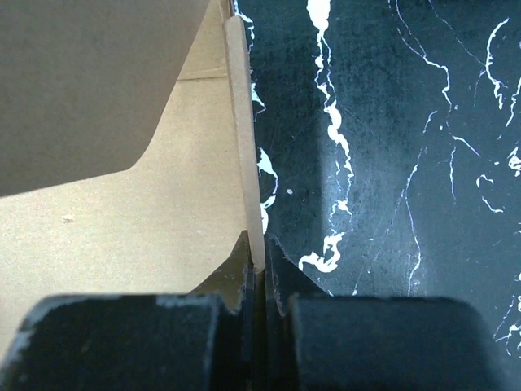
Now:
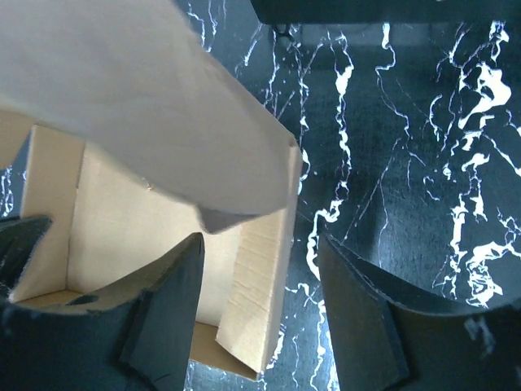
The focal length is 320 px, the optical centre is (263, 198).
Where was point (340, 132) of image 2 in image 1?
[327, 108]
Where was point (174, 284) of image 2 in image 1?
on the gripper
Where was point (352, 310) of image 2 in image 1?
on the gripper
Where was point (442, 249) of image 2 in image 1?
[507, 289]
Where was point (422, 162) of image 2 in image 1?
[475, 150]
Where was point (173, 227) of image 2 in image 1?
hidden
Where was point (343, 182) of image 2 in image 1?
[342, 203]
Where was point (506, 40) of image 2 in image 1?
out of view
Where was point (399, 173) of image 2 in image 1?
[436, 174]
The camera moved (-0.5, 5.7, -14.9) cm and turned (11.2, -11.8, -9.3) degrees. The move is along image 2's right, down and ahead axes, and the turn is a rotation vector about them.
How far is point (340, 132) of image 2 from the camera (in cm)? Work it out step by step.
In image 1: (327, 108)
Lens distortion: small
Without the rotation = (327, 108) rotated by (-11.2, 11.8, 9.3) degrees = (406, 186)
Shift in x = 406 - 340 = 66 px
Pixels from centre = 406 - 263 = 143 px
Depth = (focal length * move right - pixels from centre * move ahead) / shift = (320 * (-0.5) - 143 * (-14.9)) / 66 = (-160 - (-2130.7)) / 66 = 1970.7 / 66 = 29.9 cm
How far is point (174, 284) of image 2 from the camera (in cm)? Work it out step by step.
In image 1: it moves with the camera, so can't triangulate
Depth ~ 10.0 cm
